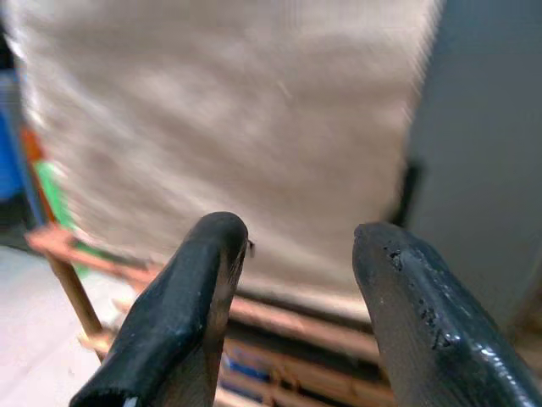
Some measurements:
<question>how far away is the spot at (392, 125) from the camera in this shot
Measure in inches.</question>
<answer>Close to 7.6 inches.</answer>
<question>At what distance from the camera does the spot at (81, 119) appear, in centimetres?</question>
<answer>I'd estimate 30.5 centimetres.</answer>
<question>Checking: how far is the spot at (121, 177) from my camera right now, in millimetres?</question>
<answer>319 millimetres.</answer>
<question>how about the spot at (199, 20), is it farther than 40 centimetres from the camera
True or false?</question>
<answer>False.</answer>
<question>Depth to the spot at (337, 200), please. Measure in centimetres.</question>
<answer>I'd estimate 24.0 centimetres.</answer>
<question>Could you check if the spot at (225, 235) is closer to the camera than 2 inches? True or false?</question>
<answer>False.</answer>
